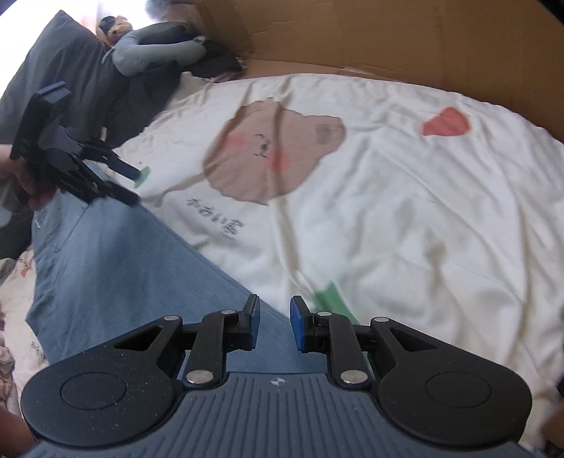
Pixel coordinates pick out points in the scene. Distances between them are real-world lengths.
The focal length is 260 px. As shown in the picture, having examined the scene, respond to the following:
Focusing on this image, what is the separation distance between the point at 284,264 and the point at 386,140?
0.180 meters

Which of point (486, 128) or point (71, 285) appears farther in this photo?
point (71, 285)

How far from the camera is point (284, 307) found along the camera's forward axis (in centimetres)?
19.9

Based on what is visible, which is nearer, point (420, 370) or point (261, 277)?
point (420, 370)

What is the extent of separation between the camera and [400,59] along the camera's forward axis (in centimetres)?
32.6

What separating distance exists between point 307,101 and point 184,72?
346mm

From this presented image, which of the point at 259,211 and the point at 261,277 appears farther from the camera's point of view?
the point at 259,211

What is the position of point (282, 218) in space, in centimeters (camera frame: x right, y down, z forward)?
(0.6, -1.6, 25.2)

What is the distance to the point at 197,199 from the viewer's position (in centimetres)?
30.6

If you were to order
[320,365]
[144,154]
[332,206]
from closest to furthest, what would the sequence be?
[320,365], [332,206], [144,154]

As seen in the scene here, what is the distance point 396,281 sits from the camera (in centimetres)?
18.2

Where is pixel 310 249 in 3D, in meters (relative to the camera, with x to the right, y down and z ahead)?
(0.029, 0.013, 0.225)

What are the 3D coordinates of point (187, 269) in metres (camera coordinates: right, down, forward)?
(-0.092, 0.036, 0.255)

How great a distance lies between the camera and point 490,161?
7.81 inches

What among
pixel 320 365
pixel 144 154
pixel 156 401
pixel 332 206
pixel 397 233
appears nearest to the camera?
pixel 156 401

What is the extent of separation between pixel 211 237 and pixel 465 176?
27.1 centimetres

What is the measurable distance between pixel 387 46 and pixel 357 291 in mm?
404

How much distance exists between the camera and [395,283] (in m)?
0.181

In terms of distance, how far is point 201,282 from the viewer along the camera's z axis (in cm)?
24.1

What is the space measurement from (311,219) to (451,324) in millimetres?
153

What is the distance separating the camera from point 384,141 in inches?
10.33

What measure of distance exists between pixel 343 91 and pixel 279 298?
31.6 centimetres

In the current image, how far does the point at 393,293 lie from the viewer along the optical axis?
17.8 cm
